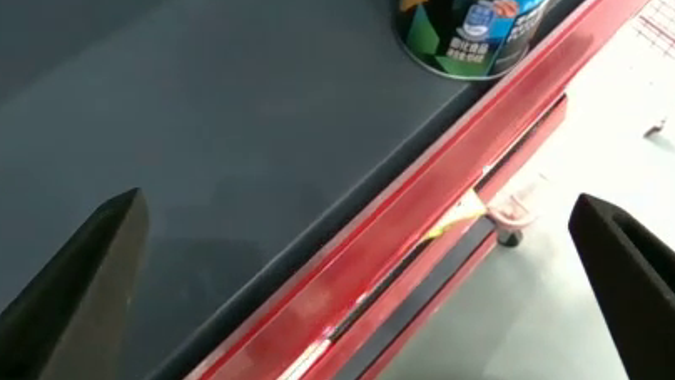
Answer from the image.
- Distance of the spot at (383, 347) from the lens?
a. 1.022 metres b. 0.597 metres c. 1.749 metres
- a. 1.022 metres
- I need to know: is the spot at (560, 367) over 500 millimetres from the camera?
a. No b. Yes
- b. Yes
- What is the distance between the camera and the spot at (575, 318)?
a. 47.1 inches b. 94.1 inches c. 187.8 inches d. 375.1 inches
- a. 47.1 inches
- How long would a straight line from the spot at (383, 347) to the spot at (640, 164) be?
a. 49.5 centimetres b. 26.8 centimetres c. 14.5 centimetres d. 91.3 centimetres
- d. 91.3 centimetres
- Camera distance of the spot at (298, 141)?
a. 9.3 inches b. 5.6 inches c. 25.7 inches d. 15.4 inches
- a. 9.3 inches
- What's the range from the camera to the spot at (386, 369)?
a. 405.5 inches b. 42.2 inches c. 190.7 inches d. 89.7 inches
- b. 42.2 inches
